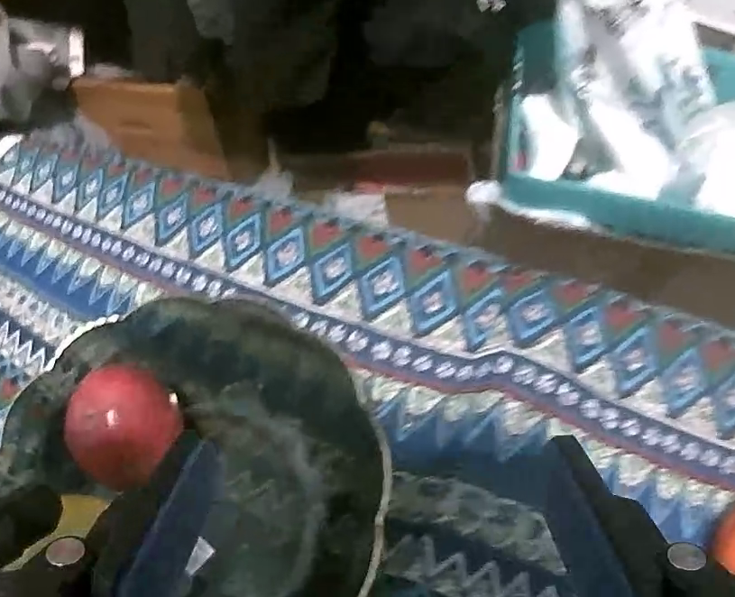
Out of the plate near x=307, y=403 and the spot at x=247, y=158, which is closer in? In this photo, of the plate near x=307, y=403 and the spot at x=247, y=158, the one closer to the camera is the plate near x=307, y=403.
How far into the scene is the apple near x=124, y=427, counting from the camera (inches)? The apple near x=124, y=427 sits 10.9 inches from the camera.
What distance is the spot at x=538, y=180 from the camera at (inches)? Seen from the camera, the spot at x=538, y=180 lies at a depth of 17.0 inches.
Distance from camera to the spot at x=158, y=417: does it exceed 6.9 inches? Yes
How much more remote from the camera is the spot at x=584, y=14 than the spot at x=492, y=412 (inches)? The extra depth of the spot at x=584, y=14 over the spot at x=492, y=412 is 4.8 inches.
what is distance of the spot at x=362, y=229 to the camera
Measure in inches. The spot at x=362, y=229 sits 15.1 inches from the camera.
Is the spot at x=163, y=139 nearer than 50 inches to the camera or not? Yes
